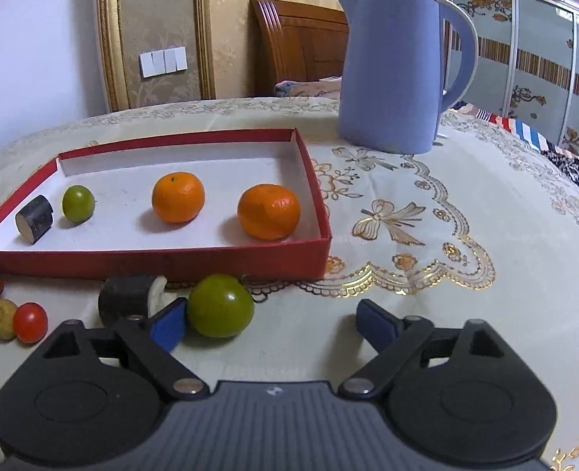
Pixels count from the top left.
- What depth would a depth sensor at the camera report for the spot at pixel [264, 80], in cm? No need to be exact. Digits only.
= 111
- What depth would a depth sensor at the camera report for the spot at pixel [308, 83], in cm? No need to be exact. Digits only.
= 110
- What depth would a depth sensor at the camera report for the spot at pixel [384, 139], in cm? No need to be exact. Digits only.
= 35
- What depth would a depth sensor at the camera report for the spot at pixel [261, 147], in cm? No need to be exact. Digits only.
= 31
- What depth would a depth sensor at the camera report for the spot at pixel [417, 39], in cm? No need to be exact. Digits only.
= 27
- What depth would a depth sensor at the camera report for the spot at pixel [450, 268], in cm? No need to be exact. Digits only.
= 19
